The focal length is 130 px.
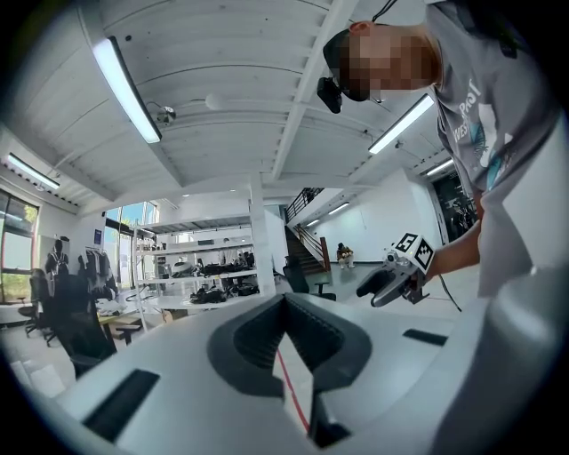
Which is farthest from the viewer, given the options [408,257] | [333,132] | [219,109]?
[333,132]

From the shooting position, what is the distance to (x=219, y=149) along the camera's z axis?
2091 millimetres

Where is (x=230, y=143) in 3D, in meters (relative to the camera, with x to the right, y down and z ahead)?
(-0.952, -1.476, 2.030)

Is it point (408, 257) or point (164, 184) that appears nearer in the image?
point (408, 257)

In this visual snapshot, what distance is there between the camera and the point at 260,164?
2.826 meters

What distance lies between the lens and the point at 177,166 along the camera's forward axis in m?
2.135

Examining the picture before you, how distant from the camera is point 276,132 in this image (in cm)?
201.0

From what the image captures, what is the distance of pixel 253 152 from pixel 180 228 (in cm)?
209.2

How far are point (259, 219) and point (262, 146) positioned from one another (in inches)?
56.33

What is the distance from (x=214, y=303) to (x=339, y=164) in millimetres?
4044

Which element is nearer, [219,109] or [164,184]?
[219,109]

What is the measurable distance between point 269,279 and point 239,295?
633 millimetres

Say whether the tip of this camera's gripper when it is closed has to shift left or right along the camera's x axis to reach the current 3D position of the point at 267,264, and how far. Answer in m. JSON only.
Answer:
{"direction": "left", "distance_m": 0.356}

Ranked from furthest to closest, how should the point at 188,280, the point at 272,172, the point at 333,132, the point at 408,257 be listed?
1. the point at 272,172
2. the point at 333,132
3. the point at 188,280
4. the point at 408,257

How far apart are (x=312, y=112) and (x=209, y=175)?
2.487 meters

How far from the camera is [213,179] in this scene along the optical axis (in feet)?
9.368

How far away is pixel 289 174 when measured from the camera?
10.909 ft

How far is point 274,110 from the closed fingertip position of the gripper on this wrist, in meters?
2.277

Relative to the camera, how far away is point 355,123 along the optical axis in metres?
1.894

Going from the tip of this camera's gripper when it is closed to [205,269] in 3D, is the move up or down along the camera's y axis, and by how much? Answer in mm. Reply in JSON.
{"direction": "down", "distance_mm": 625}

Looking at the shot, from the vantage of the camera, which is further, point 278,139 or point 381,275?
point 278,139

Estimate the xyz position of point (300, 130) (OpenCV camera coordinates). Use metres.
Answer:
(0.256, -1.683, 2.008)

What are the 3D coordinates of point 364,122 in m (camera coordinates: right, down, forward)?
(1.380, -1.850, 1.786)

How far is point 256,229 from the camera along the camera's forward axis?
264.5 centimetres

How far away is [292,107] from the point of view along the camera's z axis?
4.940ft

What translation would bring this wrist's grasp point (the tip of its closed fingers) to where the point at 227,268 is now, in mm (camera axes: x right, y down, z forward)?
(-973, 635, 1971)

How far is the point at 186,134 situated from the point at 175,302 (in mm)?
2742
